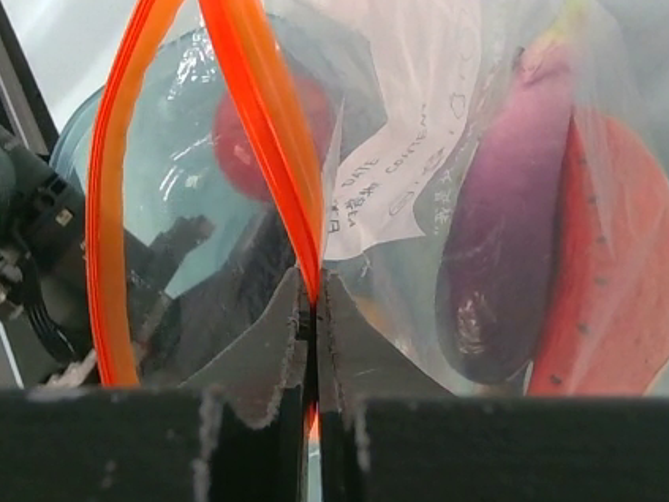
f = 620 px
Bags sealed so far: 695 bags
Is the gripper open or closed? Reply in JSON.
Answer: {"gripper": "closed"}
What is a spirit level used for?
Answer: A spirit level is used to check whether a surface is perfectly horizontal or vertical.
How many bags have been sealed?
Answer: So far, 695 bags have been sealed.
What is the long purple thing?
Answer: It is an eggplant.
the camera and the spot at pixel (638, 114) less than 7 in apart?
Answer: No
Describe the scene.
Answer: A gripper is pinching the bright orange edge of a clear plastic bag with a white label. An eggplant and a red wedge with dark spots are on the right, and a round red object is in a pale blue-green dish on the left. Part of another dark robotic device is visible at the left edge.
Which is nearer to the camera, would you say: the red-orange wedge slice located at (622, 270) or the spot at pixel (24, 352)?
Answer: red-orange wedge slice located at (622, 270)
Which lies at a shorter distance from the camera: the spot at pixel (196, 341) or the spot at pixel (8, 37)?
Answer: spot at pixel (196, 341)
